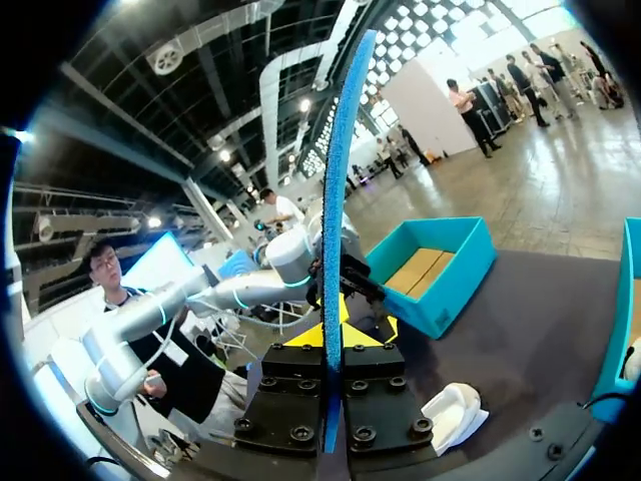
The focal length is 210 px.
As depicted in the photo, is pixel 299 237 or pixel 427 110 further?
pixel 427 110

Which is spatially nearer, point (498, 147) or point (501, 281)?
point (501, 281)

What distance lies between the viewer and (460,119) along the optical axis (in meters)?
3.868

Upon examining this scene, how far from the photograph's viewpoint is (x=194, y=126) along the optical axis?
3.891m

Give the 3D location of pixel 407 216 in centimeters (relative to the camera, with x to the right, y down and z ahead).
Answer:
(124.8, -50.6, 346.7)

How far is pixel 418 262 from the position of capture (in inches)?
29.17

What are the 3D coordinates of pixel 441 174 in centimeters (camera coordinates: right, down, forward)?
(236.3, -158.6, 407.1)

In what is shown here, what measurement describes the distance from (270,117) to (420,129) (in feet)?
13.948

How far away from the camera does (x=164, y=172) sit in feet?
12.911

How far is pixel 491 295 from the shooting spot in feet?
1.325

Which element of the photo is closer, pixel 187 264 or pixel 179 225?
pixel 187 264

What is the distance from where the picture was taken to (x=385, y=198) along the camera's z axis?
528.6cm

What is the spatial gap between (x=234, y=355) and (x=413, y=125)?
6957mm

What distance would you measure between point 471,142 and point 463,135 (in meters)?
0.272

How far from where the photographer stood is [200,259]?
4.795 meters

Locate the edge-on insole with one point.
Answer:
(339, 200)

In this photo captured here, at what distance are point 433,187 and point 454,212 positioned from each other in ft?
4.908

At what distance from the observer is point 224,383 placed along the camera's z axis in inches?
32.27
